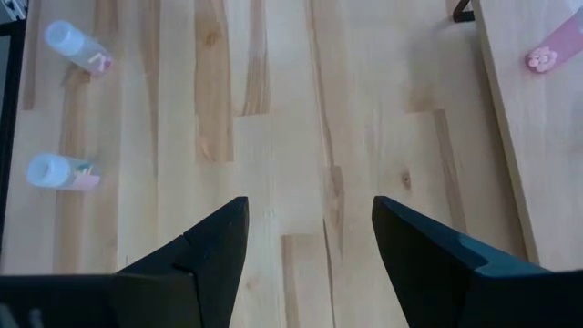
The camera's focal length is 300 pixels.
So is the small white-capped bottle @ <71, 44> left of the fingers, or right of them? Left, no doubt.
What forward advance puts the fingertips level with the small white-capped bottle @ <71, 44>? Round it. Looks like 23 centimetres.
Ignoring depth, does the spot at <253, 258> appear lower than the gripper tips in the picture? Yes.
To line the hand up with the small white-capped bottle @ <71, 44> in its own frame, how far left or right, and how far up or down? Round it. The gripper should go 24 centimetres left and 7 centimetres up.
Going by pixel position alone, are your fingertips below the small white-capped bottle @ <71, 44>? Yes.
